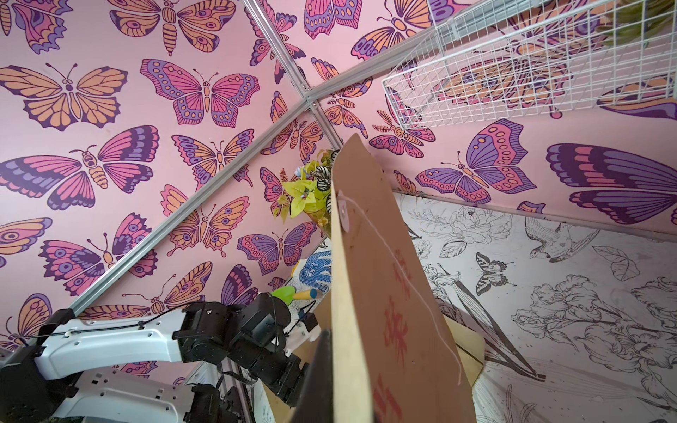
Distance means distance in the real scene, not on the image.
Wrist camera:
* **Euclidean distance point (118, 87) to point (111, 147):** 14.0 cm
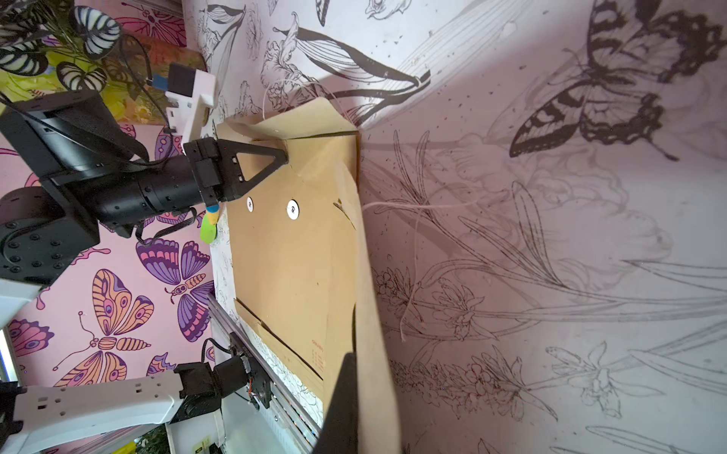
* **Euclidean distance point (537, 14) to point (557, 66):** 2.9 cm
